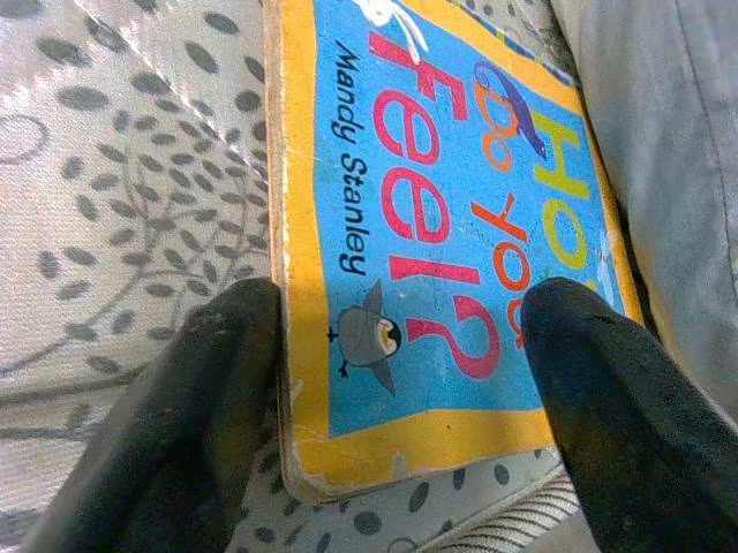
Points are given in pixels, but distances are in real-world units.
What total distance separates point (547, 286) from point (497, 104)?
97mm

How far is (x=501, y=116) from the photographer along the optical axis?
167mm

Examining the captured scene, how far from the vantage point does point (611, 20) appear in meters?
0.208

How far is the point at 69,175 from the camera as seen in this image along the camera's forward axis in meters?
0.091

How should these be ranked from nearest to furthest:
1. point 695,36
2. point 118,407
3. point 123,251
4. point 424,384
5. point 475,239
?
point 118,407
point 123,251
point 424,384
point 475,239
point 695,36

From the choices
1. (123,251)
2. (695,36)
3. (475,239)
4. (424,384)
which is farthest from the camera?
(695,36)

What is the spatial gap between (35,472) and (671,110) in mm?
233

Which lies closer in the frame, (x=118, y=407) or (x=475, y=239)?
(x=118, y=407)

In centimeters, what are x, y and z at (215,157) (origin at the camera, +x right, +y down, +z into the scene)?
(-3.6, -2.8, 10.7)

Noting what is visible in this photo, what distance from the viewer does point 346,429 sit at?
98 mm

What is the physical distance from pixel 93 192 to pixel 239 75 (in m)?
0.045

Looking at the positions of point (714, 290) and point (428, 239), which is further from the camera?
point (714, 290)

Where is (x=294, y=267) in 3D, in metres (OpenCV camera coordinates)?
(-0.016, -0.002, 0.097)

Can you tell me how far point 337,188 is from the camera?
0.352 ft

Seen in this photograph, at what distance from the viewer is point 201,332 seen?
7.9 centimetres

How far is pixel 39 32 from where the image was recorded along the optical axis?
3.60 inches

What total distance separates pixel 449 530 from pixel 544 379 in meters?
0.054

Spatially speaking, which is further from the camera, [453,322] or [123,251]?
[453,322]

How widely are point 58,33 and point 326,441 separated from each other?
0.098 metres

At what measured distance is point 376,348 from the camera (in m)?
0.108

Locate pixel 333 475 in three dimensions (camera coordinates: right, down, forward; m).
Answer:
(-0.008, 0.039, 0.093)

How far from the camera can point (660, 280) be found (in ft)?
0.683

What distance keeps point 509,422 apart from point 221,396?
3.59 inches
